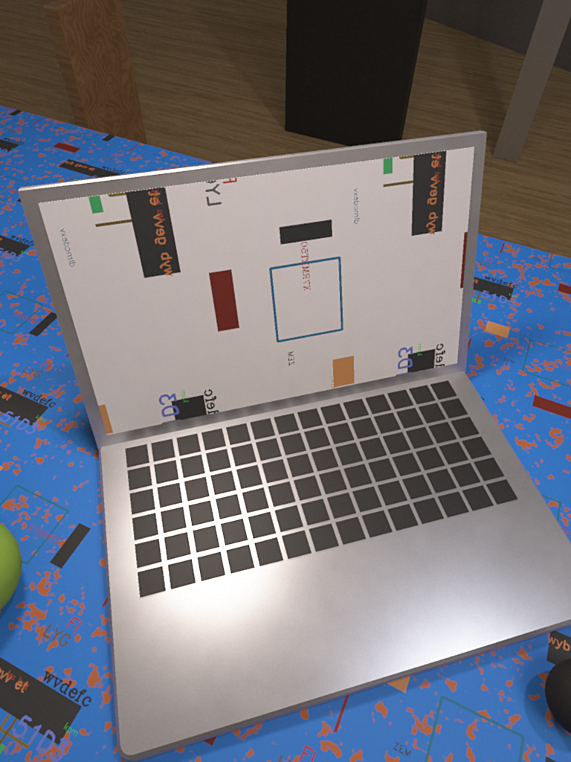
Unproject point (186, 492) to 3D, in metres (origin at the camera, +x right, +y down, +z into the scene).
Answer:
(-0.069, 0.078, 0.381)

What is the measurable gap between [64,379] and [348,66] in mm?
1754

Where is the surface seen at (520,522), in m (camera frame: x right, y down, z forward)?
(0.161, 0.097, 0.372)

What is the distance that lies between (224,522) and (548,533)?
0.721 ft

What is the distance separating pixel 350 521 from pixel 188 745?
0.160m

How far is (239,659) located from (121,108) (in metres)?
1.646

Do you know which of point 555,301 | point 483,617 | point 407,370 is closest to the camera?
point 483,617

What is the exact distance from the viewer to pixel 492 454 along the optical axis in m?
0.406

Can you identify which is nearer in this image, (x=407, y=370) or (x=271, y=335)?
(x=271, y=335)

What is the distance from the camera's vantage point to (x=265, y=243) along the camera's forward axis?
0.365 meters

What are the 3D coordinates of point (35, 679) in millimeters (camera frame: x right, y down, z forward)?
(-147, 174, 318)

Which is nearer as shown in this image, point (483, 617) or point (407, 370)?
point (483, 617)

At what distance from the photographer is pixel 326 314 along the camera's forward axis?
1.314ft

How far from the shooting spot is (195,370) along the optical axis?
395mm

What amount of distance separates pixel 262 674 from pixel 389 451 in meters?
0.175

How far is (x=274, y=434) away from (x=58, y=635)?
192 mm

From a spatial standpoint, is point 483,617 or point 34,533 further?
point 34,533

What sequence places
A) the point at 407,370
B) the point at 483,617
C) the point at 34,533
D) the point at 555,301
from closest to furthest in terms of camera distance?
the point at 483,617 < the point at 34,533 < the point at 407,370 < the point at 555,301

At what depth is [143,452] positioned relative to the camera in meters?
0.402

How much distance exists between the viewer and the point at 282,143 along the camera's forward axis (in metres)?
2.021

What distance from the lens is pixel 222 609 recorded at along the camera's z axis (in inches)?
13.11

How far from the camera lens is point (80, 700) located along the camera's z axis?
31.2 cm

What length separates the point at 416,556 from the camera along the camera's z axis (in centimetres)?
35.6
